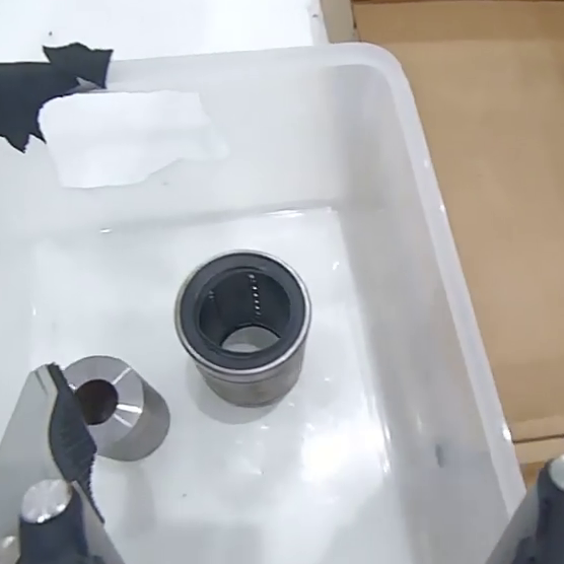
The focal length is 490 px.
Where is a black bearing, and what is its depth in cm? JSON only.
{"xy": [247, 321], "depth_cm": 23.1}
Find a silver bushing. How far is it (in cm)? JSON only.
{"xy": [118, 421], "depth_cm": 18.5}
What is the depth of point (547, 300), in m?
0.273
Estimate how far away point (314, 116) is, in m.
0.217
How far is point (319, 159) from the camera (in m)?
0.246
